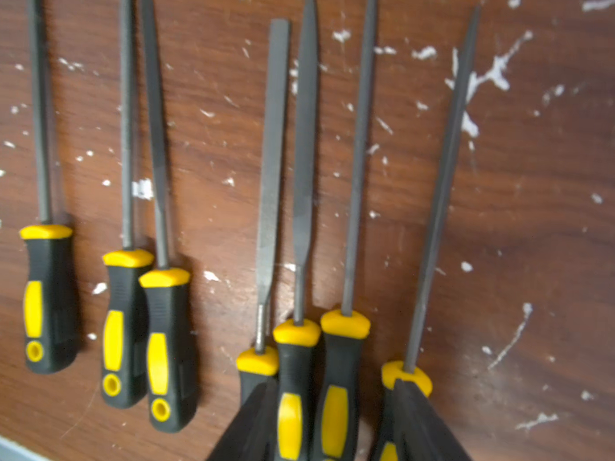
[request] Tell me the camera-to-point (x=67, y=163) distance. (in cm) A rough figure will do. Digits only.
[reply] 14
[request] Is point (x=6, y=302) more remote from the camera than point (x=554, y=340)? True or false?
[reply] true
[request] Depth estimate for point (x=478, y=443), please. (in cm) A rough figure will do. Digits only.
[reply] 11
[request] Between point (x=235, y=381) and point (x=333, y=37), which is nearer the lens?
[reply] point (x=333, y=37)
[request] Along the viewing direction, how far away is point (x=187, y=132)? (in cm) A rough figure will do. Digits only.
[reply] 13
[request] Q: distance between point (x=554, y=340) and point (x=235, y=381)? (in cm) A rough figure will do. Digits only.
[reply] 12
